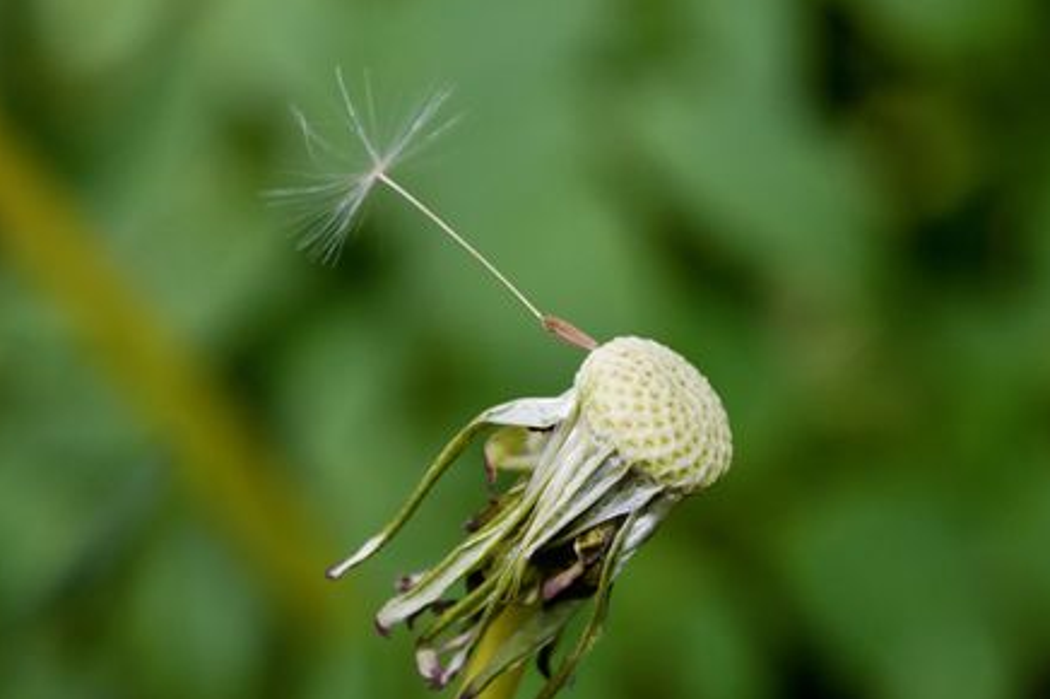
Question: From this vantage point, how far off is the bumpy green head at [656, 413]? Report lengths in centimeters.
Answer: Approximately 13.9cm.

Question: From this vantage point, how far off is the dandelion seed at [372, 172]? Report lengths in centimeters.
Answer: Approximately 17.1cm.

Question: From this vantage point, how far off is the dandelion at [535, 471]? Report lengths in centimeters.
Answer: Approximately 14.2cm.

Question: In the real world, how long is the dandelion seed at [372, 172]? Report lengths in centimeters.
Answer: Approximately 2.0cm.

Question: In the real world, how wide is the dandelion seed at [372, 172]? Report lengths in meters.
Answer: Approximately 0.011m.

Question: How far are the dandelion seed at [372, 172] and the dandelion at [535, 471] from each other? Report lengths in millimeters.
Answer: Approximately 32mm.

